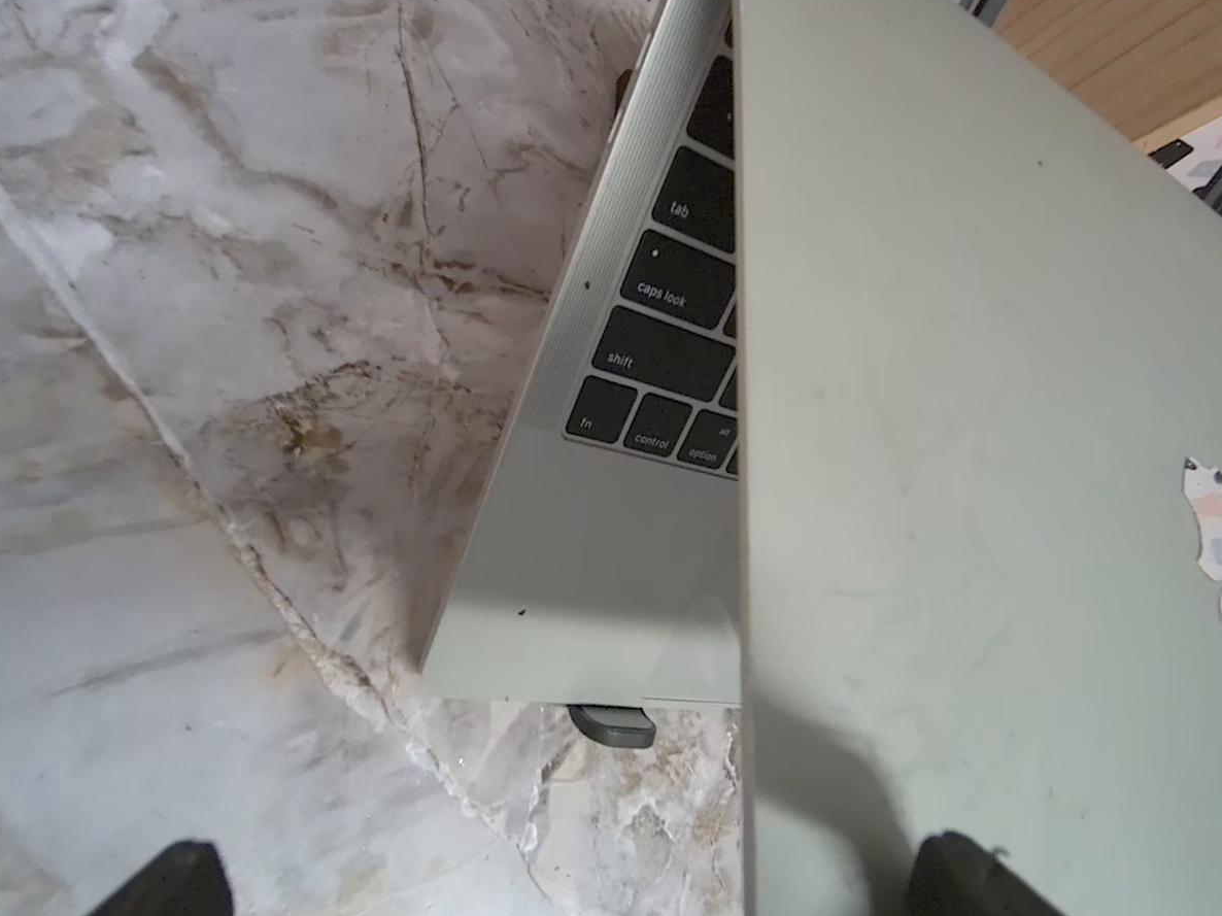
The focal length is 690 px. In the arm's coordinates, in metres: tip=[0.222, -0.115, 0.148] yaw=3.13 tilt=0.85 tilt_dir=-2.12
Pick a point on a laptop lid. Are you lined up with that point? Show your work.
Laptop lid: at (1016, 334)
Where the gripper would land if lowered vertically: (344, 757)
Offset right in the picture ~ 0.092 m
Offset up in the picture ~ 0.088 m
Picture right, in the arm's axes = (cos(yaw), sin(yaw)) = (cos(3.13), sin(3.13)) = (-1.000, 0.012)
Picture up, in the arm's axes = (-sin(yaw), cos(yaw)) = (-0.012, -1.000)
Move = offset right * picture right + offset up * picture up = 0.092 * (-1.000, 0.012) + 0.088 * (-0.012, -1.000) = (-0.093, -0.087) m
Goal = tip + move = (0.222, -0.115) + (-0.093, -0.087) = (0.129, -0.202) m
Length of the move = sqrt((-0.093)**2 + (-0.087)**2) = 0.127 m
Lined up (within 0.02 m)? 0.127 >= 0.02, so no
